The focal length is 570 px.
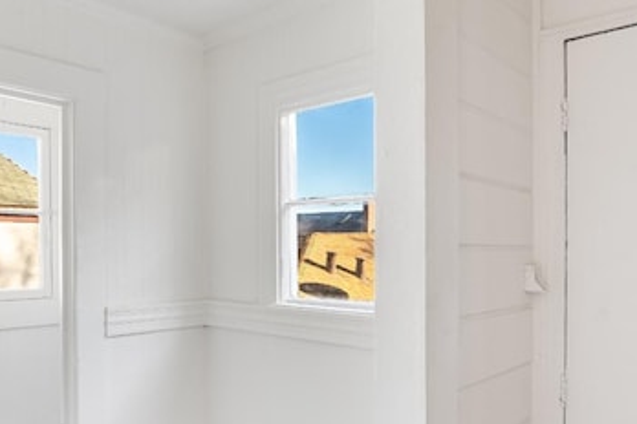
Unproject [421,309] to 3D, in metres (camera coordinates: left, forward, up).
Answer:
(-0.26, 1.38, -0.24)

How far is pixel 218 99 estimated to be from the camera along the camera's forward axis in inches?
122

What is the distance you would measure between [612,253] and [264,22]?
190 centimetres

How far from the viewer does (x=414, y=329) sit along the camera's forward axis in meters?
1.39

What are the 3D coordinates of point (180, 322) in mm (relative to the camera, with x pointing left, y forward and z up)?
(688, 3001, -569)

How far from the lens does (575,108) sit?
1.72 m

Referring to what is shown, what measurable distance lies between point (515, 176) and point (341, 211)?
37.8 inches

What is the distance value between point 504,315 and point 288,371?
1.27 meters

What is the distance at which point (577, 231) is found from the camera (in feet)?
5.59

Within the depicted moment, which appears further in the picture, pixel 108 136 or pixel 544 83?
pixel 108 136

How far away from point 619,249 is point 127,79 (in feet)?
7.63

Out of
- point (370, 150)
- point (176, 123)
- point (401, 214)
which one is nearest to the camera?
point (401, 214)

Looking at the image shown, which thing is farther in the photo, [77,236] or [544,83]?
[77,236]

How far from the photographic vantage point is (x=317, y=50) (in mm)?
2555

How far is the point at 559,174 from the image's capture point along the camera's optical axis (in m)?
1.75

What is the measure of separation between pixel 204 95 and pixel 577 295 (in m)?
2.21

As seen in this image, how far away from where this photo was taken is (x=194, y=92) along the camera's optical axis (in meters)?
3.14

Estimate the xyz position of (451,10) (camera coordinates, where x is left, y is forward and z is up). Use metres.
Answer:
(-0.35, 1.48, 0.52)

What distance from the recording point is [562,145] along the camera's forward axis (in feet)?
5.73

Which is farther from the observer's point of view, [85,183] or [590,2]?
[85,183]

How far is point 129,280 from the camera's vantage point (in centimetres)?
284

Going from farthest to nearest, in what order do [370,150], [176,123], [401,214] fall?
[176,123] → [370,150] → [401,214]

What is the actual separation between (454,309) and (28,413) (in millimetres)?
2925
